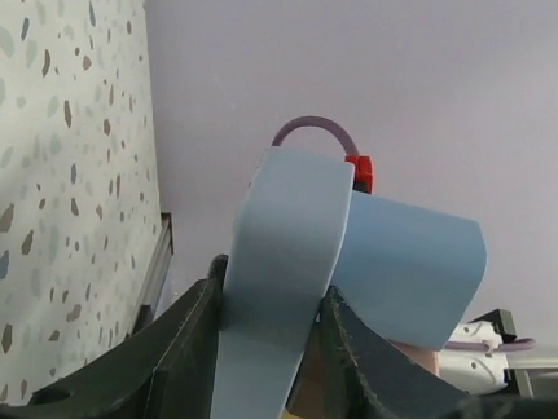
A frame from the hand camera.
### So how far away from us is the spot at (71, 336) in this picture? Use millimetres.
Around 392 millimetres

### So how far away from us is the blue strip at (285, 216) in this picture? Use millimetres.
Around 132 millimetres

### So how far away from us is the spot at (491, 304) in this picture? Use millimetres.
Around 861 millimetres

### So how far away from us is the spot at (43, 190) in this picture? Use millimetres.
Around 334 millimetres

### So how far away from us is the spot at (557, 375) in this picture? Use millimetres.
Around 889 millimetres

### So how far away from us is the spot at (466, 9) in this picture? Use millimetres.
Around 649 millimetres

